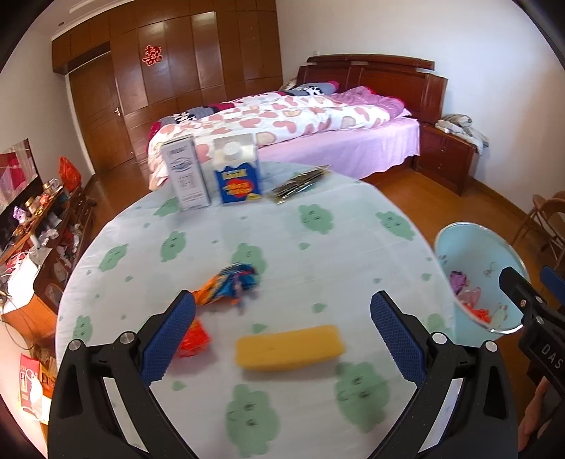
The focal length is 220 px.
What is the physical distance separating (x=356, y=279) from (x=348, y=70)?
103.66 inches

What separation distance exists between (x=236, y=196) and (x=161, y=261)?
0.171 m

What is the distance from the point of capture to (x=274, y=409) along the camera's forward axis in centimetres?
13.4

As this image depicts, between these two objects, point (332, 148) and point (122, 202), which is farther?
point (122, 202)

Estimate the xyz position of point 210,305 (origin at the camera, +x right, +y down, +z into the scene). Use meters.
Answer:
(-0.080, 0.081, 0.224)

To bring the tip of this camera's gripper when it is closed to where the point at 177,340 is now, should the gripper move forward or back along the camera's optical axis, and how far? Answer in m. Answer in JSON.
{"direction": "back", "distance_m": 0.048}

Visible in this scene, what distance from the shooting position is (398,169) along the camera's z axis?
163.5 centimetres

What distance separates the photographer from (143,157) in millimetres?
2695

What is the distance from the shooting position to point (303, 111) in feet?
3.601

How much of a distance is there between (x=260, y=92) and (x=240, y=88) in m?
0.381

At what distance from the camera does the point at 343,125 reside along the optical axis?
1.153 meters

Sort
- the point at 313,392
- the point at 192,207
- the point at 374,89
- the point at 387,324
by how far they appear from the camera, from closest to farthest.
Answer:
the point at 387,324
the point at 313,392
the point at 192,207
the point at 374,89

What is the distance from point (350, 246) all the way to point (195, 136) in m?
0.977

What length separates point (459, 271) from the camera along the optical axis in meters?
0.332

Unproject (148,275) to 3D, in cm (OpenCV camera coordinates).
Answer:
(-18.7, 6.1, 25.8)

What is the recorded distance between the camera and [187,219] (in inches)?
13.78

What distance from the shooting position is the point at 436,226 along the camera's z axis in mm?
1157

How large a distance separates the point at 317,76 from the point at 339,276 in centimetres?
295.0

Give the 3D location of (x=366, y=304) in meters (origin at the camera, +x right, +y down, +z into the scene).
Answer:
(0.085, 0.073, 0.203)

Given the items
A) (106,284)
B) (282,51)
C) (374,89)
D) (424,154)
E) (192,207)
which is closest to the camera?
(106,284)

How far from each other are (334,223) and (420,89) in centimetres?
200.0

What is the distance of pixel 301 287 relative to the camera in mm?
233

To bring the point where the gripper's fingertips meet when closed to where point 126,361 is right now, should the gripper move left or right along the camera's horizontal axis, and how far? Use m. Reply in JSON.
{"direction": "left", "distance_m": 0.051}

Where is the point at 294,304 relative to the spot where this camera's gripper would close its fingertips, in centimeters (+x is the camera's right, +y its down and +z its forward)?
(1.2, 4.0, 8.7)

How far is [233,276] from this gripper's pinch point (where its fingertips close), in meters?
0.104

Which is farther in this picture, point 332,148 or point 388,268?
point 332,148

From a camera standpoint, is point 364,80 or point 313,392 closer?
point 313,392
